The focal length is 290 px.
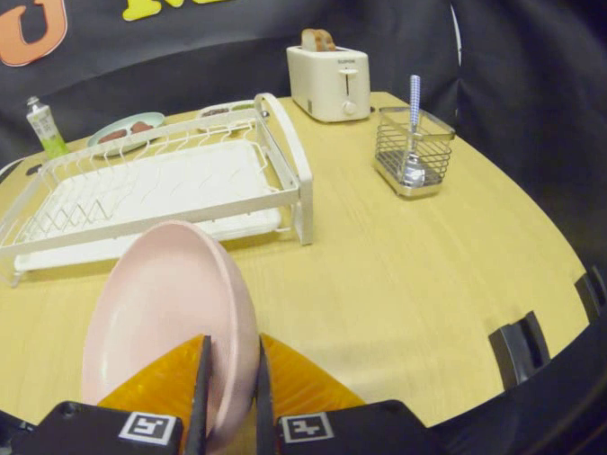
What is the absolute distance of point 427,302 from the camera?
9.54 inches

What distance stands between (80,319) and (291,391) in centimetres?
26.2

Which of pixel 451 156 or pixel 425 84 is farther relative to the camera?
pixel 425 84

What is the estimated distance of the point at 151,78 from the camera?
622 millimetres

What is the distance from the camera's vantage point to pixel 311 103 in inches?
21.16

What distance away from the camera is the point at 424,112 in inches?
13.73

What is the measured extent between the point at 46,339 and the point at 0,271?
199 mm

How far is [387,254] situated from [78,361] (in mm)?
331

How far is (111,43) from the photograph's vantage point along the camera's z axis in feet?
1.654

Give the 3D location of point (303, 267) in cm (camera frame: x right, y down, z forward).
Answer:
(0.1, 4.4, 27.7)

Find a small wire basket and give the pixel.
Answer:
(414, 155)

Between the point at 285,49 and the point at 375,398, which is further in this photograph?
the point at 285,49

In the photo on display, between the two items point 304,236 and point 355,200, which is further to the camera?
point 355,200

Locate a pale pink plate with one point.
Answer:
[167,317]

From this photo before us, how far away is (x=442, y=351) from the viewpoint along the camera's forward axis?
0.203 meters

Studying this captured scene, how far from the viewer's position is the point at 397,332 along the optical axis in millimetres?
221

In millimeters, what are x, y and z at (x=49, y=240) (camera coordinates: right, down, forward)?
(-245, 16, 203)

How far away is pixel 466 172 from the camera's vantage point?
41.4cm

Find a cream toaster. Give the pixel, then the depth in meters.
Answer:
(330, 81), 0.473 meters

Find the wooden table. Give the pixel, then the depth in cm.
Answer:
(416, 289), 25.4 cm

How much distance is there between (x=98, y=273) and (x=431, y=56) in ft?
3.691

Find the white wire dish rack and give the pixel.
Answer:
(156,196)

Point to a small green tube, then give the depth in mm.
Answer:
(46, 129), 413 mm
